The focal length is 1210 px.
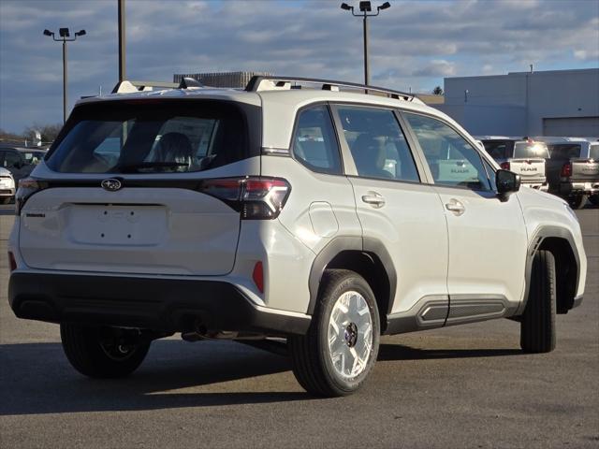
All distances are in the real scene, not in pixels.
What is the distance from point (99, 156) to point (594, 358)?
13.1 feet

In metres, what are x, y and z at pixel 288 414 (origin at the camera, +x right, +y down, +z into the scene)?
(-0.06, 1.08, 6.82)

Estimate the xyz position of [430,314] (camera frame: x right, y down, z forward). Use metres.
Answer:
(0.86, 0.60, 7.97)

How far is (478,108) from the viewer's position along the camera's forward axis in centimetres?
6281

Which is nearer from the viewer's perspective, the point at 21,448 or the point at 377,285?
the point at 21,448

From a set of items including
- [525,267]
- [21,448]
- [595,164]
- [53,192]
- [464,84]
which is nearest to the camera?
[21,448]

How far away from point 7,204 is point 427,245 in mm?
32710

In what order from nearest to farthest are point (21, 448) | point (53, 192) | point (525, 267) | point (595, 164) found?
point (21, 448) → point (53, 192) → point (525, 267) → point (595, 164)

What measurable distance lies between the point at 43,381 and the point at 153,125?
2.00 m

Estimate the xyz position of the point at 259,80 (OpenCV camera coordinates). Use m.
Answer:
(-0.24, -0.87, 7.30)

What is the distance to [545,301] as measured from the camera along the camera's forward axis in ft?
29.7

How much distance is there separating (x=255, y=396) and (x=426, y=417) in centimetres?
120

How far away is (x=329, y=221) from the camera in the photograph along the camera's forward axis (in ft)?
23.1

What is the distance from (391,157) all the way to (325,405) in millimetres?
1773

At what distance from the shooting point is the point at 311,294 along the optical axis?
6895 millimetres

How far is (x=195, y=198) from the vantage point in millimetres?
6703

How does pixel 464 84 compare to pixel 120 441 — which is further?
pixel 464 84

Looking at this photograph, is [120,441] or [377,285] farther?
[377,285]

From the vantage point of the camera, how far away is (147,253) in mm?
6812

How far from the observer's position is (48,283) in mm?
7094

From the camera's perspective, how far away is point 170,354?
30.5 ft

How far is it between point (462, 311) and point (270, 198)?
87.8 inches

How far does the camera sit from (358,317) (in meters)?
7.34
